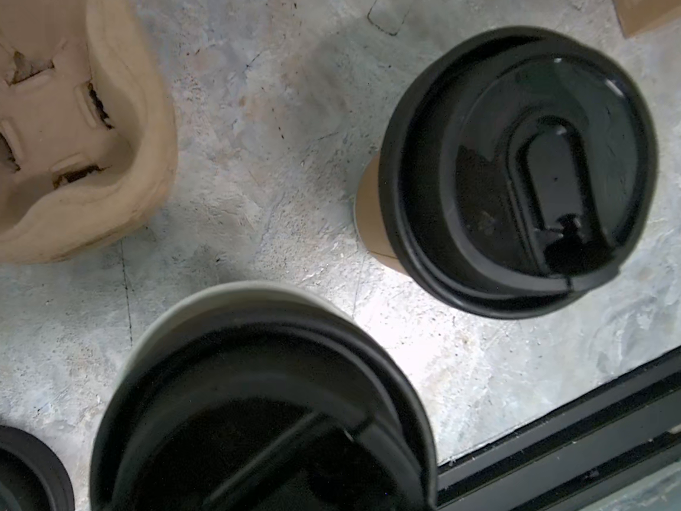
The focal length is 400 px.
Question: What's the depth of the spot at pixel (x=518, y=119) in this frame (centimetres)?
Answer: 13.4

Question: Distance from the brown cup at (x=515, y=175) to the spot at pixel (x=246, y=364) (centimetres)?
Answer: 9.6

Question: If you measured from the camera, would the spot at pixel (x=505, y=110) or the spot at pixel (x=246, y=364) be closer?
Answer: spot at pixel (x=246, y=364)

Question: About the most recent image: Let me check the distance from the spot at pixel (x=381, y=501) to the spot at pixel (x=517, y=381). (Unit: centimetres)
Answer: 19.6

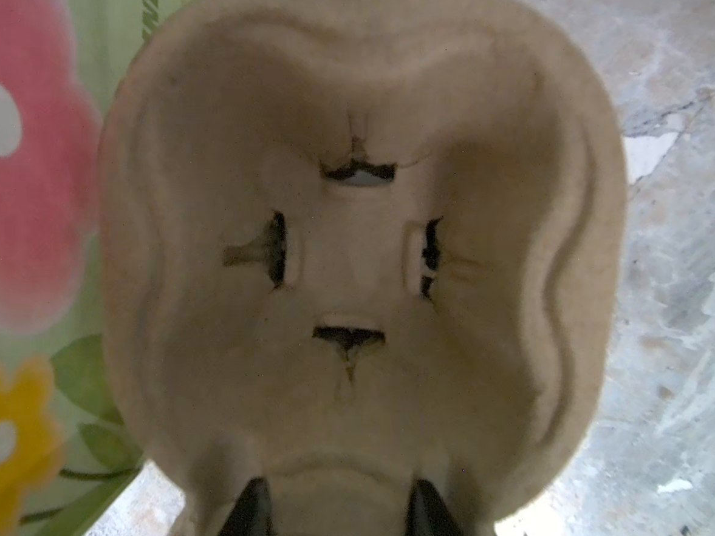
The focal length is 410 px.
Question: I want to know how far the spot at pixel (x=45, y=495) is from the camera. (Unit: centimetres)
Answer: 7.4

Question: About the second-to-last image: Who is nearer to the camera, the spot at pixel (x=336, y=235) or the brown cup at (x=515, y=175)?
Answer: brown cup at (x=515, y=175)

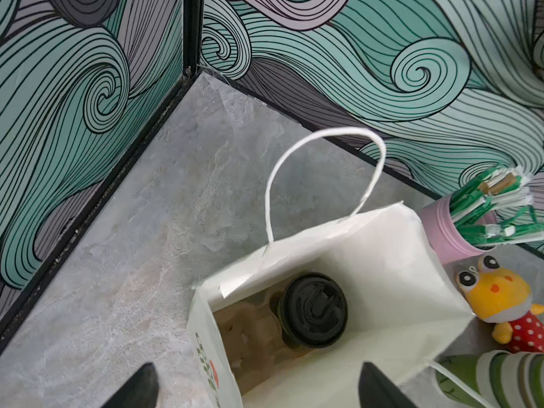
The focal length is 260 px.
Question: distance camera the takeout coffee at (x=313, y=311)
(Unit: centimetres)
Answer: 33.0

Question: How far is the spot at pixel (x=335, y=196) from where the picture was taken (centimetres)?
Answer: 57.9

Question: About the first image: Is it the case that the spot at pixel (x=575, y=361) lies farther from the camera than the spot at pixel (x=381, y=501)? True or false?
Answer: True

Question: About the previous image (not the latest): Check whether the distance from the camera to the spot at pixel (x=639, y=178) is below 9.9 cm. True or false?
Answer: False

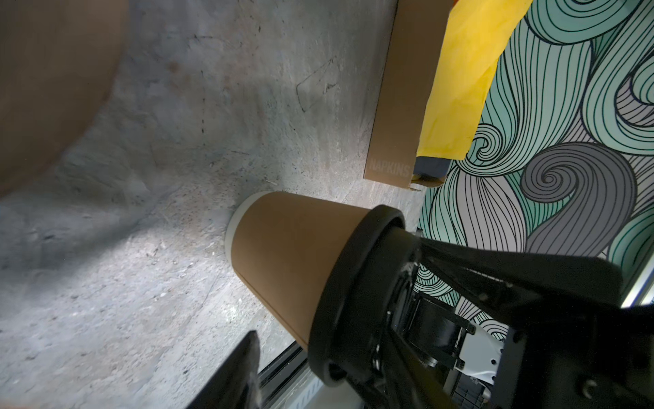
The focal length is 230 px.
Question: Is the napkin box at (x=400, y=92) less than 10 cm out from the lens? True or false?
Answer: False

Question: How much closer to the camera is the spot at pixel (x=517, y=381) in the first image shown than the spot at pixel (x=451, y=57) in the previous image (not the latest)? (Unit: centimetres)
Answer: 23.2

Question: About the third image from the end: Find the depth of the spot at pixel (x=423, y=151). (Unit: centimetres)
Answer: 10.8

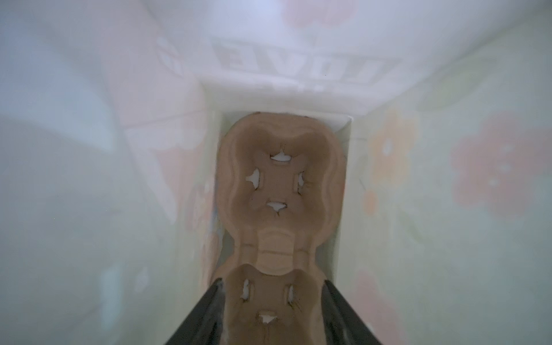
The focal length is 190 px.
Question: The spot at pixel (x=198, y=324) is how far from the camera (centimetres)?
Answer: 6.5

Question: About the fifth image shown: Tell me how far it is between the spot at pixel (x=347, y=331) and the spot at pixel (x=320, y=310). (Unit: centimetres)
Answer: 10.8

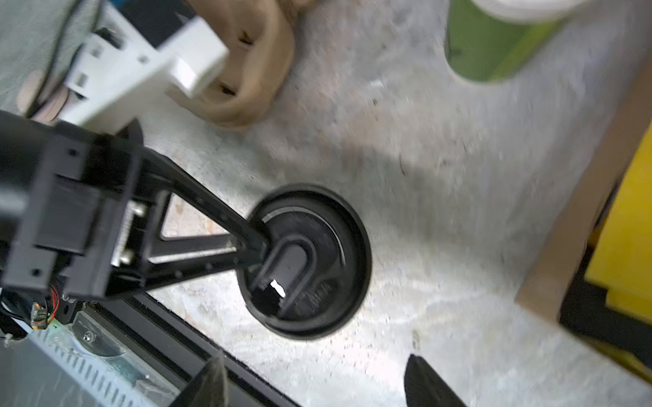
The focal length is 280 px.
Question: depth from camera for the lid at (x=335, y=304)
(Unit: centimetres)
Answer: 15.5

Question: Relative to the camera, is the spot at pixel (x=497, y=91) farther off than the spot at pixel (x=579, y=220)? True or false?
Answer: True

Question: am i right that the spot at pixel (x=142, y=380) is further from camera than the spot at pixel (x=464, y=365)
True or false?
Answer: True

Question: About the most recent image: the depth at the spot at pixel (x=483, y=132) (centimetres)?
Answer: 24.5

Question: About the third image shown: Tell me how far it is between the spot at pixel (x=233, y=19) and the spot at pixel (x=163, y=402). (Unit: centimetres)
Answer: 63.6

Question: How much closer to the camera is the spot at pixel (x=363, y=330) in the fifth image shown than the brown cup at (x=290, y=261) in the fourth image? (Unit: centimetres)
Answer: 4.5

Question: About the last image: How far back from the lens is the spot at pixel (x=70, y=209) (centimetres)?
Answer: 10.9

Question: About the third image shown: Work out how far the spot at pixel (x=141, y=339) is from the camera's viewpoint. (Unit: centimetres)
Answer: 36.3

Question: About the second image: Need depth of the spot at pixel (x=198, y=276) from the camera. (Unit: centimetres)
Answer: 9.2

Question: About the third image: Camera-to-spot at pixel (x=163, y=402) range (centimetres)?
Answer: 34.0

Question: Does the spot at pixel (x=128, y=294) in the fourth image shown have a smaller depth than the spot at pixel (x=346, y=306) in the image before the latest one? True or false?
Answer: False

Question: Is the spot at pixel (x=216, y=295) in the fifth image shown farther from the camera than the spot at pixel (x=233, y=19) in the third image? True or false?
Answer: False

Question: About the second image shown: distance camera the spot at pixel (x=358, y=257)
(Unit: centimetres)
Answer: 12.5

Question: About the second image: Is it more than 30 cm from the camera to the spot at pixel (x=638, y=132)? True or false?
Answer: False

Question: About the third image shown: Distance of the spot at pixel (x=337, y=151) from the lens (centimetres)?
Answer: 63.4

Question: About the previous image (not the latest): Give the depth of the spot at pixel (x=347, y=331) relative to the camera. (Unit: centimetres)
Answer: 6.4

